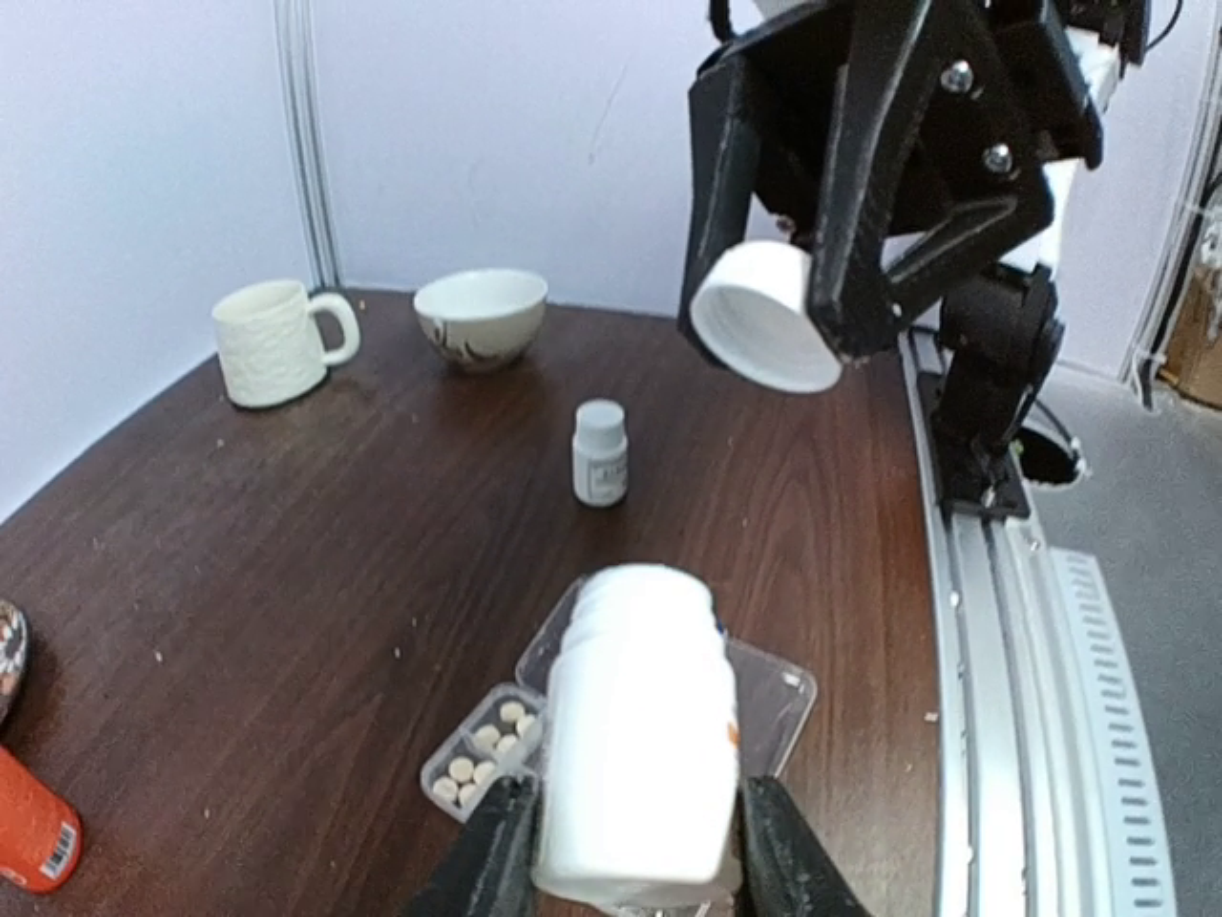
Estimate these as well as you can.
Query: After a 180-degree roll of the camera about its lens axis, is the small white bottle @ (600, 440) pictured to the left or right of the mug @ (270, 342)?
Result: left
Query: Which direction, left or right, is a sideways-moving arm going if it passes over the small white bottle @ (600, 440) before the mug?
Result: left
